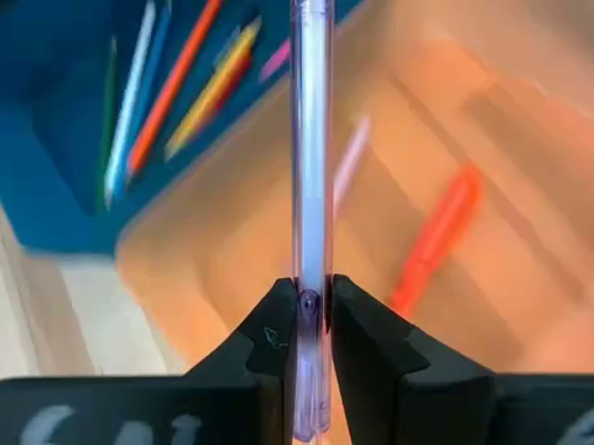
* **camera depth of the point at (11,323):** 10.5 in
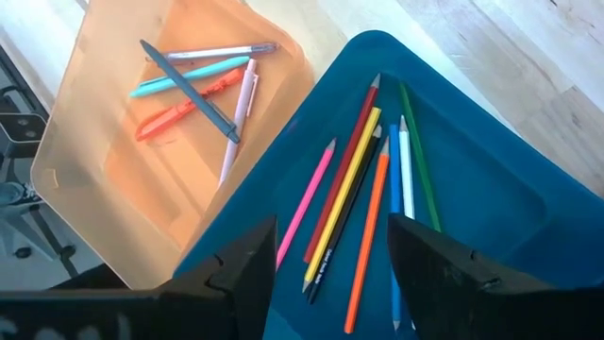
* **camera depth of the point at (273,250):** 3.6 in
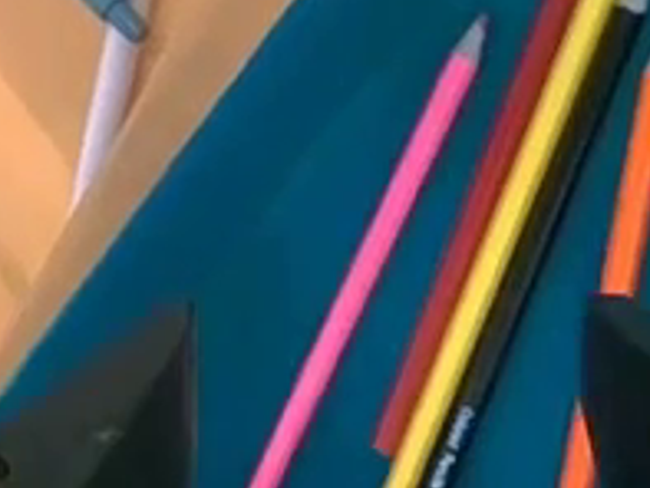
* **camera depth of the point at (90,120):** 11.6 in
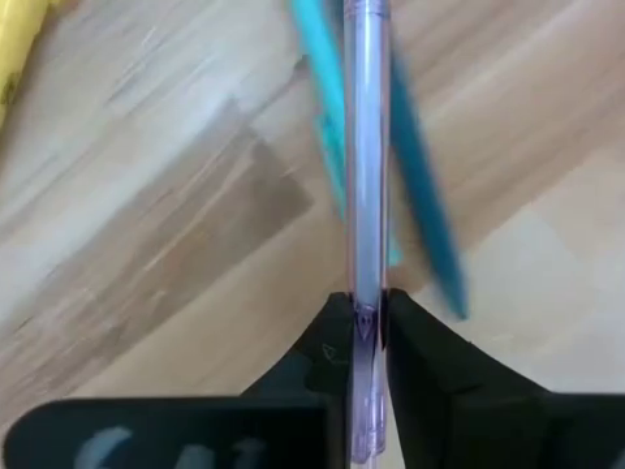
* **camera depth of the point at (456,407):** 2.4 in
